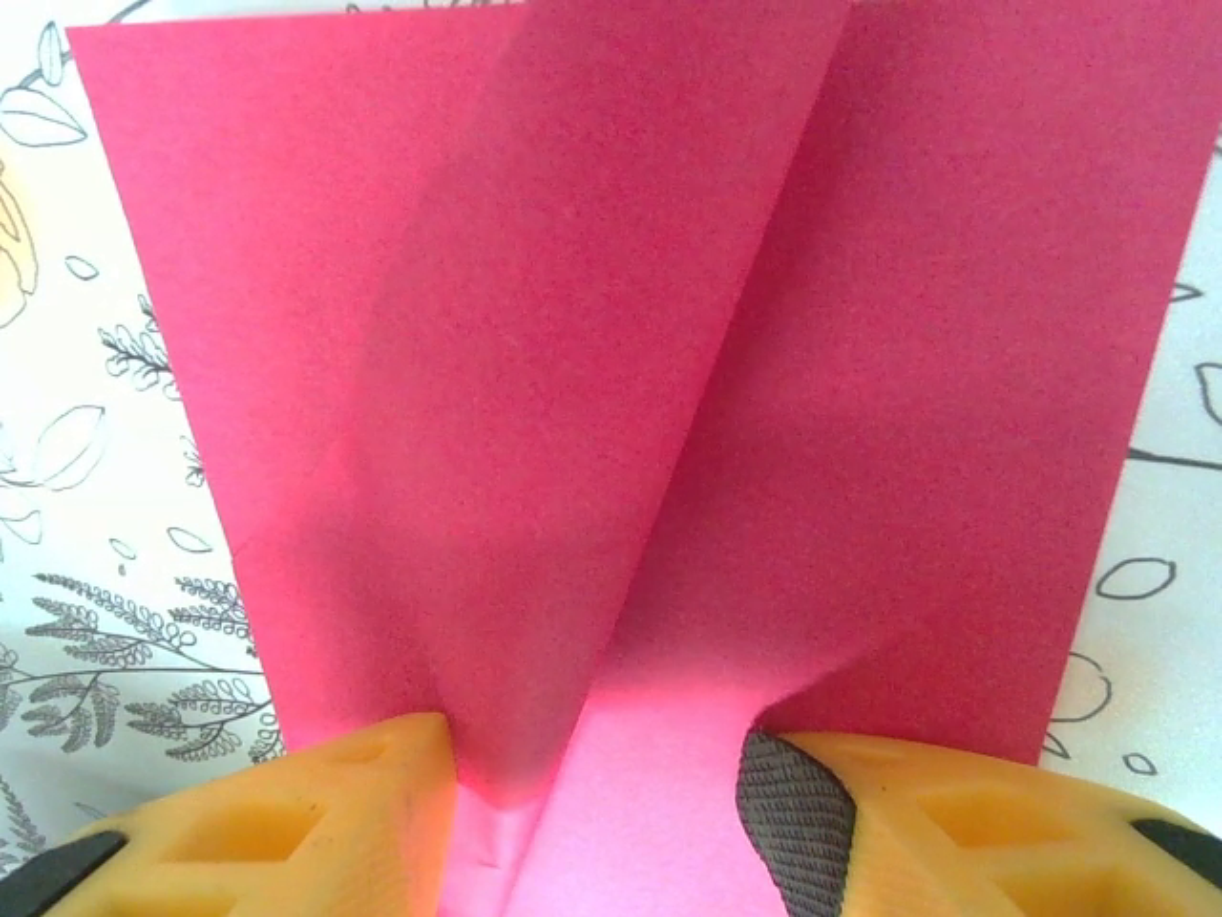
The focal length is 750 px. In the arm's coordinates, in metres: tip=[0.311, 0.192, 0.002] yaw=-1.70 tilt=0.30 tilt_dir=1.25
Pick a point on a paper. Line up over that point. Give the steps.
Paper: pixel (905, 430)
Spot straight below the gripper: (626, 742)
Gap right in the image ≈ 0.027 m
Gap up in the image ≈ 0.045 m
Image right, in the arm's axes = (cos(yaw), sin(yaw)) = (cos(-1.70), sin(-1.70)) = (-0.129, -0.992)
Image up, in the arm's axes = (-sin(yaw), cos(yaw)) = (0.992, -0.129)
Move = gap right · image right + gap up · image up = 0.027 · (-0.129, -0.992) + 0.045 · (0.992, -0.129) = (0.041, -0.033) m
New position = tip + move = (0.311, 0.192) + (0.041, -0.033) = (0.352, 0.159) m
Distance to move = √(0.041² + (-0.033)²) = 0.053 m
Already lined up (within 0.02 m)? 0.053 ≥ 0.02, so no
